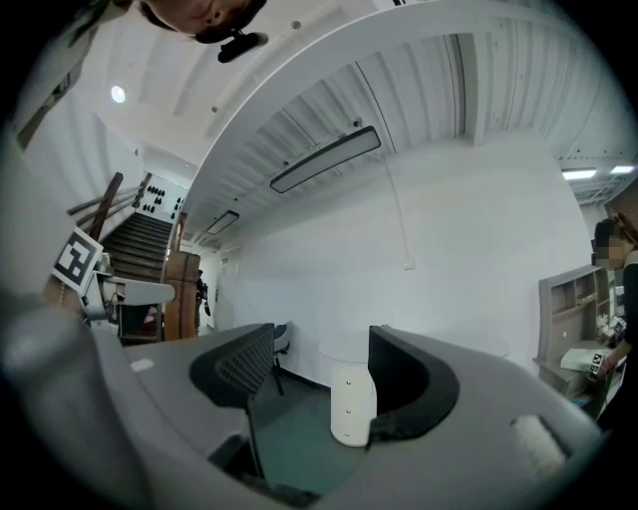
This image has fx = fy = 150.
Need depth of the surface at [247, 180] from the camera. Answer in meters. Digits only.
1.809
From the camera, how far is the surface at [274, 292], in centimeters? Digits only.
200.2
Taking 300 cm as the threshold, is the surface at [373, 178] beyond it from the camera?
No.
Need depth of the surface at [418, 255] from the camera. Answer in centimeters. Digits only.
111.7
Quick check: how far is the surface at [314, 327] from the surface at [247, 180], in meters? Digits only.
2.027
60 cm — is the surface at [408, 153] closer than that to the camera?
No.
